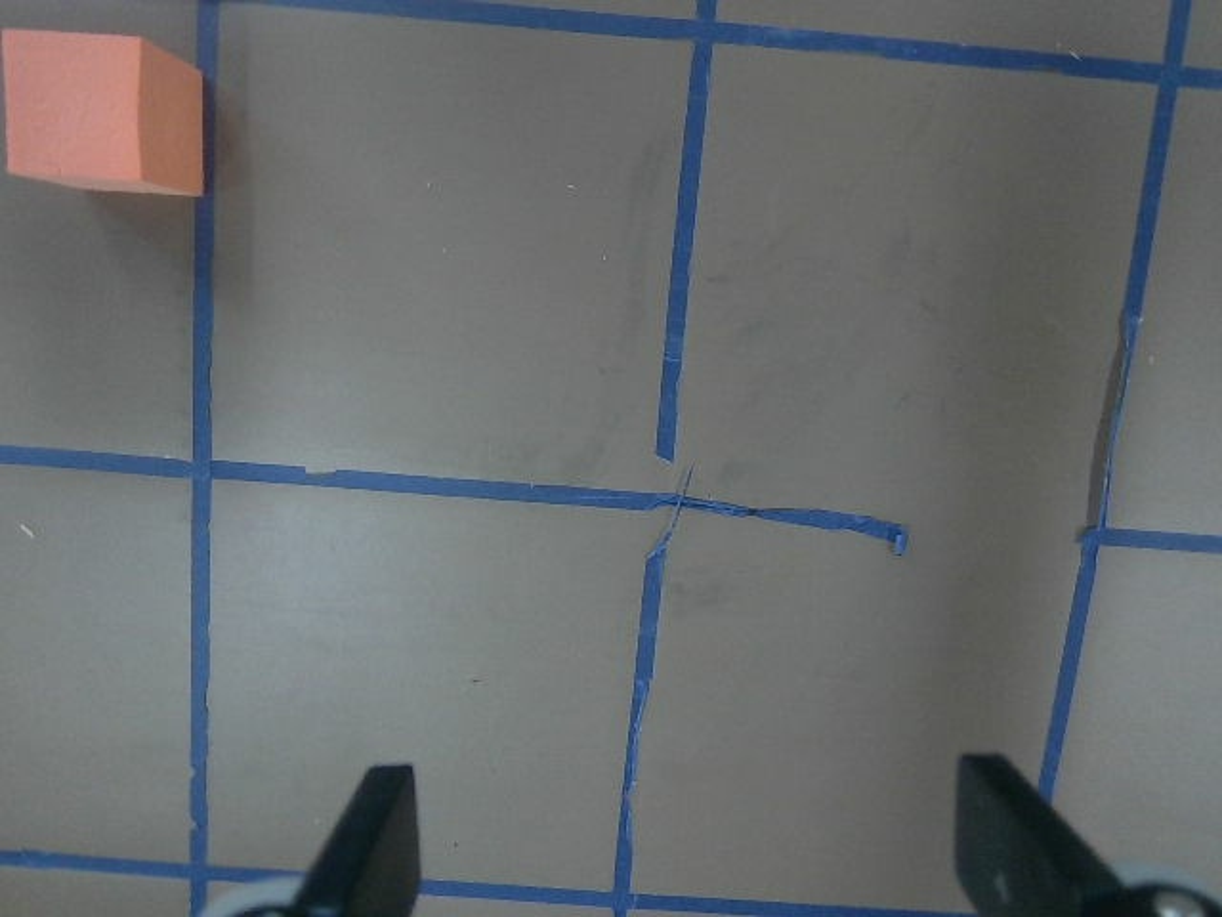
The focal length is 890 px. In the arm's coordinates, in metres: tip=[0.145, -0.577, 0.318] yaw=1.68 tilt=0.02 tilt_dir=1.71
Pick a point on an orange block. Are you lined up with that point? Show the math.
Orange block: at (104, 109)
Spot straight below the gripper: (628, 508)
Offset right in the picture ≈ -0.223 m
Offset up in the picture ≈ 0.192 m
Picture right, in the arm's axes = (cos(yaw), sin(yaw)) = (cos(1.68), sin(1.68)) = (-0.109, 0.994)
Picture up, in the arm's axes = (-sin(yaw), cos(yaw)) = (-0.994, -0.109)
Move = offset right × picture right + offset up × picture up = -0.223 × (-0.109, 0.994) + 0.192 × (-0.994, -0.109) = (-0.167, -0.243) m
Target = tip + move = (0.145, -0.577) + (-0.167, -0.243) = (-0.022, -0.820) m
Length of the move = √((-0.167)² + (-0.243)²) = 0.295 m
Lined up (within 0.02 m)? 0.295 ≥ 0.02, so no
